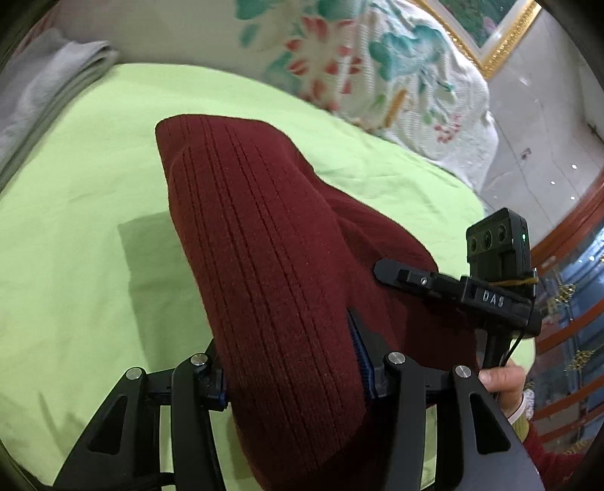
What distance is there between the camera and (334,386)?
2.67 inches

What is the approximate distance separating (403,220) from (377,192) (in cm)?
7.1

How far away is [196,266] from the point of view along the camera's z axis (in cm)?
8.4

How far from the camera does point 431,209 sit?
463 mm

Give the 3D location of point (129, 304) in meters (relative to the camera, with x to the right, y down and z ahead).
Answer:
(-0.126, 0.037, 0.142)

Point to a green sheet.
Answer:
[76,227]

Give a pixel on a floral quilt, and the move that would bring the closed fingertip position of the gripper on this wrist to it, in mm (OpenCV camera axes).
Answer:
(378, 68), offset (177, -444, 241)

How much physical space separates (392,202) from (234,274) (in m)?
0.409

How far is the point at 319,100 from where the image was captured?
425 mm

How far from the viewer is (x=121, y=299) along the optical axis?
14.0 centimetres

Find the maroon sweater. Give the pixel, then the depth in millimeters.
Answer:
(264, 264), 80 millimeters

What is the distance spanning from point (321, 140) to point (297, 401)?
408 millimetres

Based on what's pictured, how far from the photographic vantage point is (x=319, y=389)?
0.067 metres

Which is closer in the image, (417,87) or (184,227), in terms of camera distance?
(184,227)

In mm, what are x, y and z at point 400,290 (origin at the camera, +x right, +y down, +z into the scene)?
(73, 24, 154)

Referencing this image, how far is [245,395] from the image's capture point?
67 mm

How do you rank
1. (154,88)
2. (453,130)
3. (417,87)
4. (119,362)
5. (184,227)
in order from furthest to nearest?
(453,130) > (417,87) > (154,88) > (119,362) > (184,227)

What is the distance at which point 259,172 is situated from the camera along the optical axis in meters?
0.098

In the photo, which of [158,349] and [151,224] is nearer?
[158,349]

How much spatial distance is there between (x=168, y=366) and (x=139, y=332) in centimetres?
3.3
